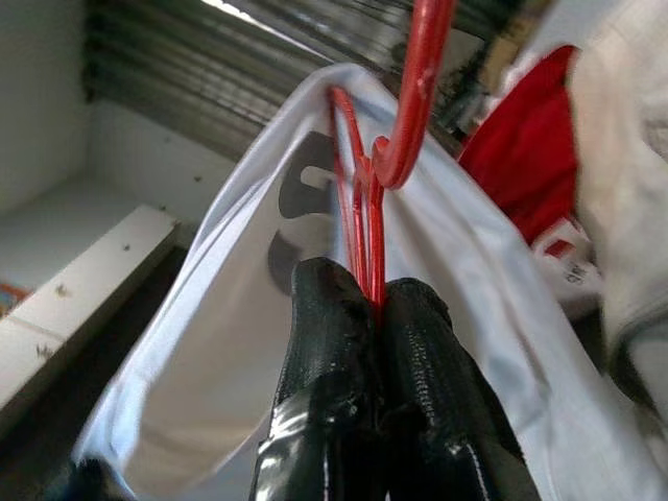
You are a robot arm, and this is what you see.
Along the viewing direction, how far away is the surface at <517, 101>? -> roughly 0.416 m
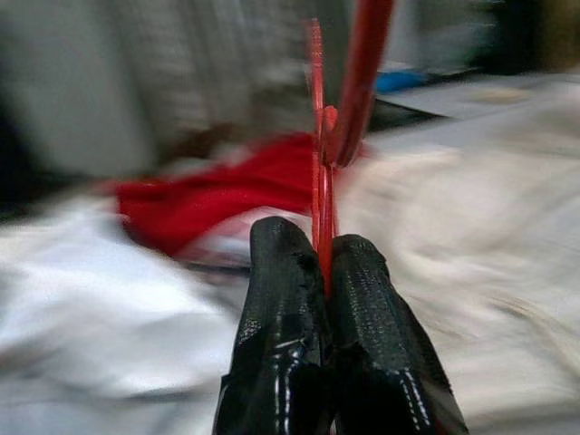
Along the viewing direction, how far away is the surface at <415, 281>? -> roughly 0.221 m
